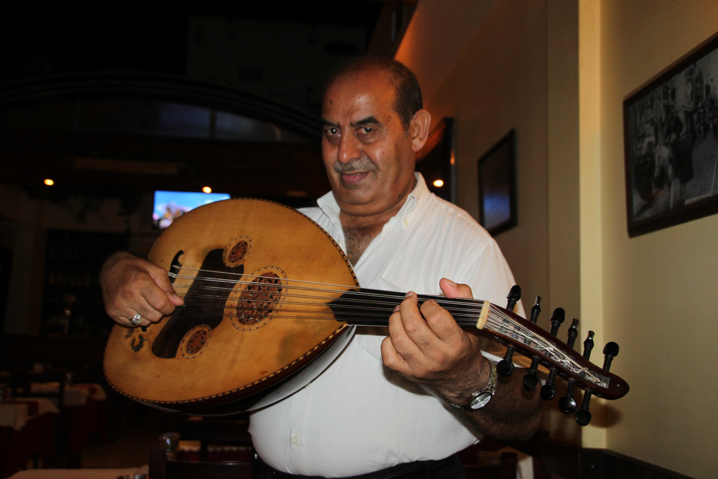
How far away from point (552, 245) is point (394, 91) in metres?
1.07

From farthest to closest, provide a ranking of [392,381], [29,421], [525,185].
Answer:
[29,421] → [525,185] → [392,381]

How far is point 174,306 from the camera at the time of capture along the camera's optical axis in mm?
1407

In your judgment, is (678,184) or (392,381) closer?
(392,381)

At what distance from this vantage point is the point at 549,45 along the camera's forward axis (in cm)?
235

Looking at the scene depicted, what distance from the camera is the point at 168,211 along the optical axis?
9047 mm

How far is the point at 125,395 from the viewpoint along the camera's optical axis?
136 cm

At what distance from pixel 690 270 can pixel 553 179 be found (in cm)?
82

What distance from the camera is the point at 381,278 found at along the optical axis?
142cm

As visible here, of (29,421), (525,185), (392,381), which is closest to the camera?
(392,381)

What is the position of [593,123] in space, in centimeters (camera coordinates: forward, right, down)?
(208, 92, -45)

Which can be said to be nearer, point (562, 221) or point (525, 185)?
point (562, 221)

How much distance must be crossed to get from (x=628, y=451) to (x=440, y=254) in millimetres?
1103

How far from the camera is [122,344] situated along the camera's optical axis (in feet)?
4.76

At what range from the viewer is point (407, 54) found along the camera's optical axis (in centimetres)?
433

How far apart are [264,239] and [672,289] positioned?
1.23 m

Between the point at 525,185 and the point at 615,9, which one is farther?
the point at 525,185

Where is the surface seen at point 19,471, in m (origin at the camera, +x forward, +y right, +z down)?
(3.33, -2.13, 1.45)

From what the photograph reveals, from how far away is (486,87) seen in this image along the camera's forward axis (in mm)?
3371

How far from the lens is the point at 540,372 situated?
1107 millimetres

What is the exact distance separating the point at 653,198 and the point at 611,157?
0.34 m

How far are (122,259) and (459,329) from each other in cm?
101

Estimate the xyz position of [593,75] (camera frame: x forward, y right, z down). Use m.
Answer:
(2.09, 0.93, -0.65)
